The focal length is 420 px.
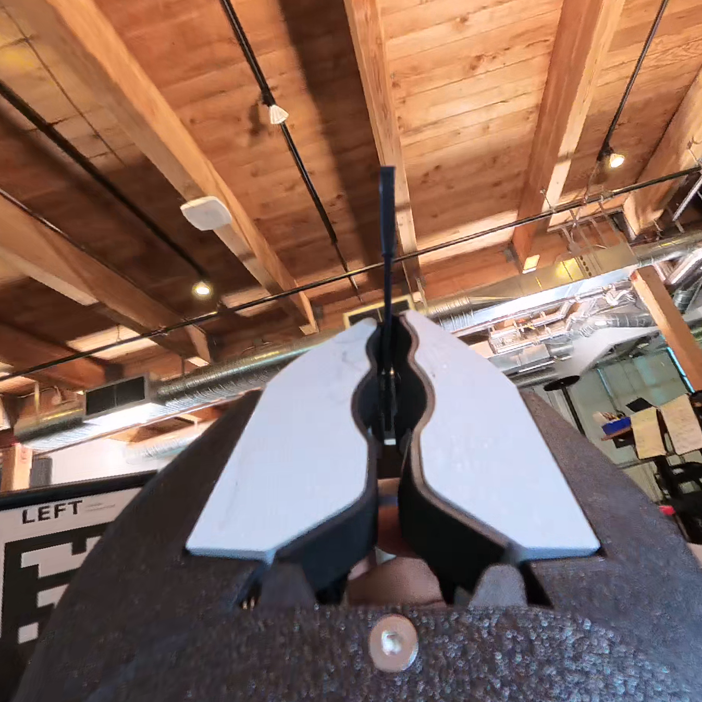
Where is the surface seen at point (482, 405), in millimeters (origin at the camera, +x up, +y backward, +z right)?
(-12, -88, 29)

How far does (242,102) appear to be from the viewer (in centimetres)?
260.6

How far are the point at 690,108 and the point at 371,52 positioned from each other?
111.06 inches

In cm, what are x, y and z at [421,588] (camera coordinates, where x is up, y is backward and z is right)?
(-10.0, -17.5, 3.2)

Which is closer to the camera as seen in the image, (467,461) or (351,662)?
(351,662)

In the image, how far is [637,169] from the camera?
12.458 ft

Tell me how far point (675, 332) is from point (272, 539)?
16.751 feet

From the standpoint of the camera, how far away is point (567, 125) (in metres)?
2.684

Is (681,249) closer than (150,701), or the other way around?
(150,701)

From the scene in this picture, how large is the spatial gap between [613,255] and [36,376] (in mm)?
5875

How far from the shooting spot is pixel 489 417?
0.278ft

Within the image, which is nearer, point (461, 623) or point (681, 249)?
point (461, 623)

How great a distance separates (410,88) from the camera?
267.9cm

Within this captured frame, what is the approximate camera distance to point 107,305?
3567 mm

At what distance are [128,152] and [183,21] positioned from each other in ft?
3.005

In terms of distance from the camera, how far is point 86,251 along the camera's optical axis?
11.545 ft

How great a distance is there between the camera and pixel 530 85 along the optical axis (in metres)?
2.788
